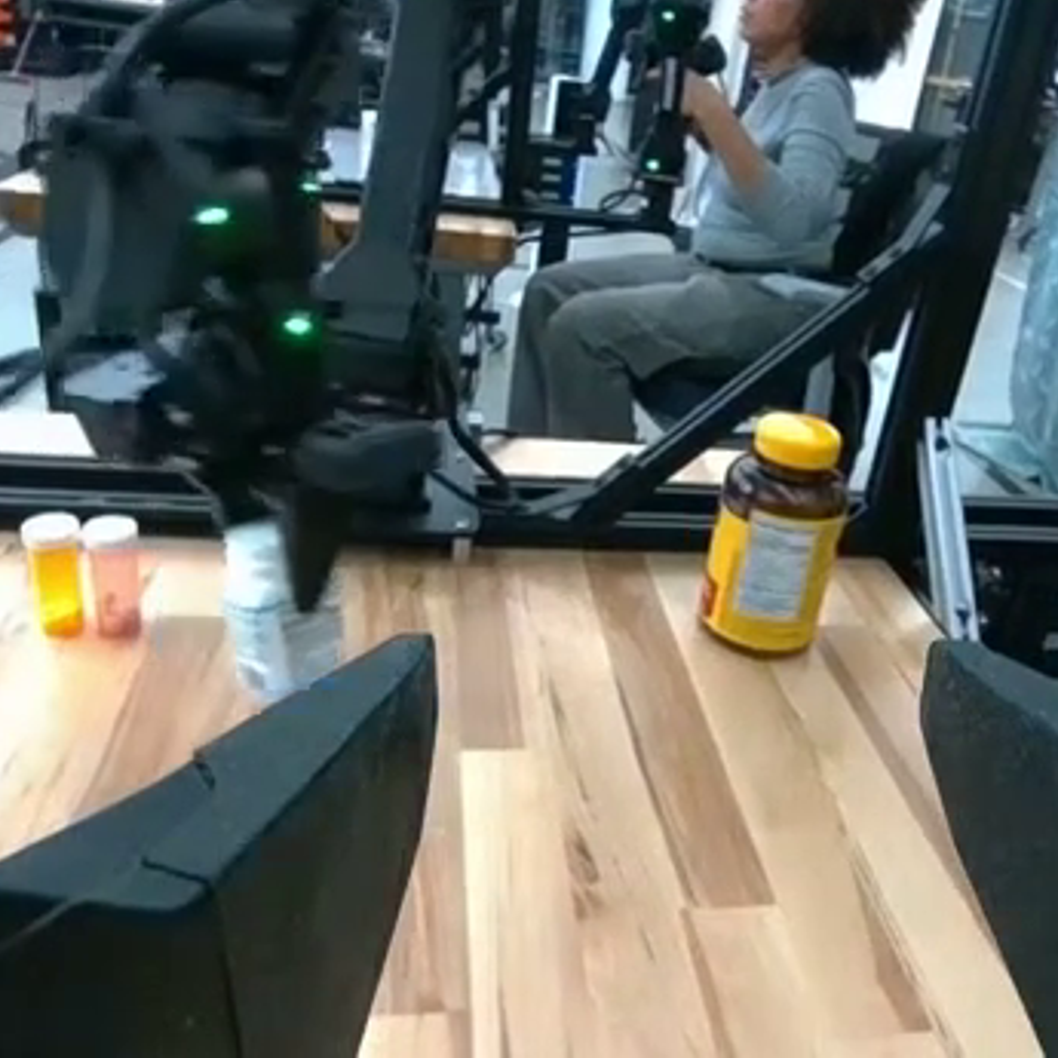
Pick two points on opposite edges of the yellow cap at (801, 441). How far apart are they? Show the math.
True span ~ 4.7 cm
Edge pixels: (755, 434), (840, 448)
Span in the image = sqrt((840 - 755)**2 + (448 - 434)**2) = 86 px
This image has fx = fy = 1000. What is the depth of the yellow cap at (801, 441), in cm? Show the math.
Depth = focal length * true span / span in the image = 1000 * 4.7 / 86 = 54.7 cm
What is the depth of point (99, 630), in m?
0.532
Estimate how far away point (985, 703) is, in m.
0.092
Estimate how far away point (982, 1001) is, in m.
0.393
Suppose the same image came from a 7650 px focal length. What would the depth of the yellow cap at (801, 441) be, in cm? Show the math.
Depth = focal length * true span / span in the image = 7650 * 4.7 / 86 = 418.1 cm
